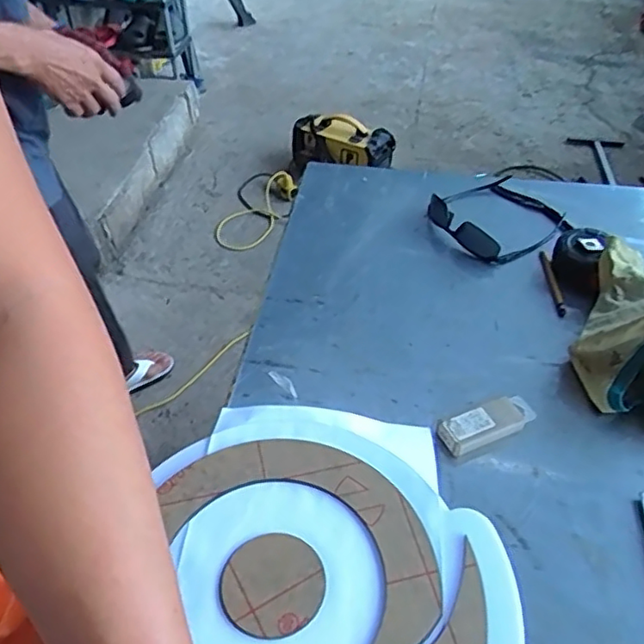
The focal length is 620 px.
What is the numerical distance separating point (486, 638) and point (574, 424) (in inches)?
11.01

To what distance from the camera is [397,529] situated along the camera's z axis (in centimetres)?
46.4

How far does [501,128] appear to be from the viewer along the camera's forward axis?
8.797ft

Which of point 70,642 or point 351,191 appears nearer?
point 70,642

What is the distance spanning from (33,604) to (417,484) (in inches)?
11.89

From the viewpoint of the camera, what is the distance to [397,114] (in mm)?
2614

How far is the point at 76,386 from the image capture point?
26.6 cm

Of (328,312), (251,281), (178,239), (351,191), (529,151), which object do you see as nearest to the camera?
(328,312)

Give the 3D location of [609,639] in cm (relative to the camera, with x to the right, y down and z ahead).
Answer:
(22.1, 24.3, 47.3)

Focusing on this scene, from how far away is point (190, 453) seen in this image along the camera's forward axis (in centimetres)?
51.9

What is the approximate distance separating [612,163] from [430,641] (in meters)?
2.508

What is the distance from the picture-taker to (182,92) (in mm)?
2425

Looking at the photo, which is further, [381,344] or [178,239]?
[178,239]

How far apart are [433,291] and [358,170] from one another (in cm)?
27.9

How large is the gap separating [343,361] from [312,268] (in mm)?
172

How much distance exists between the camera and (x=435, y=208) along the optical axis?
0.846 metres

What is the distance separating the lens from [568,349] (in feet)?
2.193

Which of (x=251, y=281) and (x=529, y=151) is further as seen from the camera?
(x=529, y=151)

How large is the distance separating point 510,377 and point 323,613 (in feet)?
1.112

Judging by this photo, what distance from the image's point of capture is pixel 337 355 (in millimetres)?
680

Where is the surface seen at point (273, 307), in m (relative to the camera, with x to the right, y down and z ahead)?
(-0.058, -0.017, 0.737)

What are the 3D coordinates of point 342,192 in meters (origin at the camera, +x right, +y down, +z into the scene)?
(0.030, -0.191, 0.911)

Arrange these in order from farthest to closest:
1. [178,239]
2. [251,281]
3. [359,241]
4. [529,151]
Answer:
[529,151]
[178,239]
[251,281]
[359,241]
